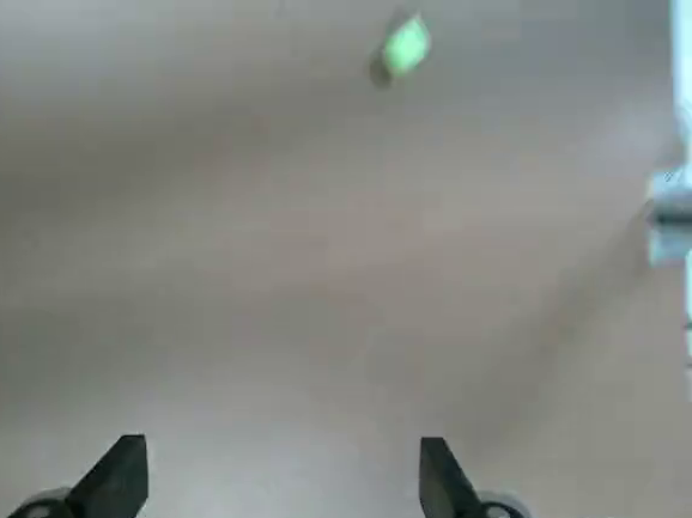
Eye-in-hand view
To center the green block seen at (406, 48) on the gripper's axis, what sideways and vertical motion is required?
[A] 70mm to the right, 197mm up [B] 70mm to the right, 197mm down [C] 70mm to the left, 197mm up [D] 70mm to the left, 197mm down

[A]

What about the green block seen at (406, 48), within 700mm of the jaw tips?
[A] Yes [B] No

[A]

